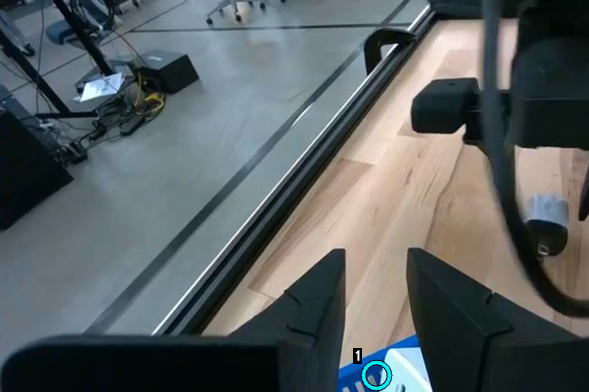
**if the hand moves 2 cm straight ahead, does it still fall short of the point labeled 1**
yes

